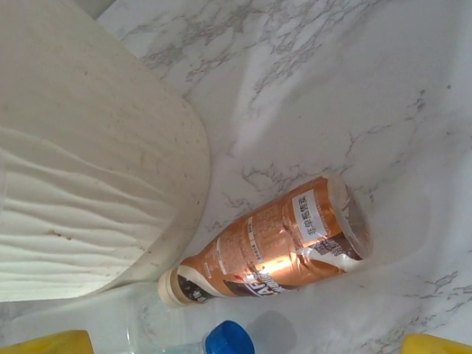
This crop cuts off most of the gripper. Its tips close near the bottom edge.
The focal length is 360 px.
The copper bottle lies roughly 5 in from the fingertips.
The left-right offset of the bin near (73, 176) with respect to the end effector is 4 in left.
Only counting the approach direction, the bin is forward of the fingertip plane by 5 in.
